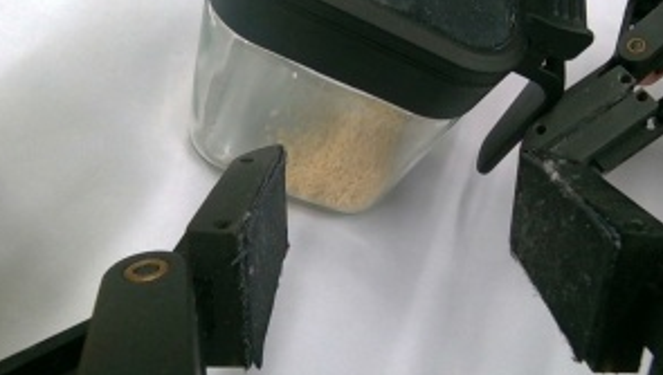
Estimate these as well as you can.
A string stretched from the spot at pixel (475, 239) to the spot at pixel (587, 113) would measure 2.7 inches.
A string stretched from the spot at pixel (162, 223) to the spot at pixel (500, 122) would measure 4.6 inches.
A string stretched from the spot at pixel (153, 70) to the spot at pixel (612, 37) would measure 10.2 inches.
